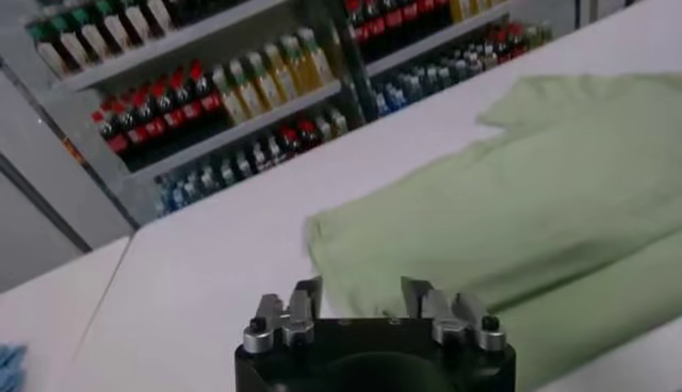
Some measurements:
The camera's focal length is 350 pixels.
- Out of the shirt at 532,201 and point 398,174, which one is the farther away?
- point 398,174
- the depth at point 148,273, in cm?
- 56.4cm
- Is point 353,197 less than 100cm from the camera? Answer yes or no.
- yes
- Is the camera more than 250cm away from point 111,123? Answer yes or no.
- no
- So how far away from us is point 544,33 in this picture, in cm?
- 153.3cm
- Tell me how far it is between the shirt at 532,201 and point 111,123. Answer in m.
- 1.373m
